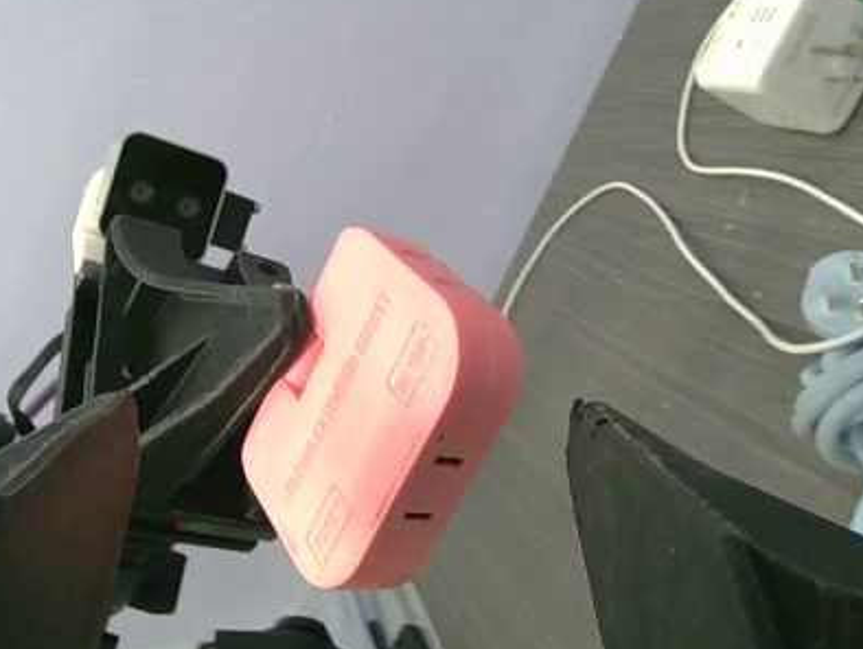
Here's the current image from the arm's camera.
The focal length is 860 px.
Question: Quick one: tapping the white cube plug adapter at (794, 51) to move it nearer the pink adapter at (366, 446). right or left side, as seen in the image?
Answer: Right.

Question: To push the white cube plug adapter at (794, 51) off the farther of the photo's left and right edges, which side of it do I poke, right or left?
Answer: Right.

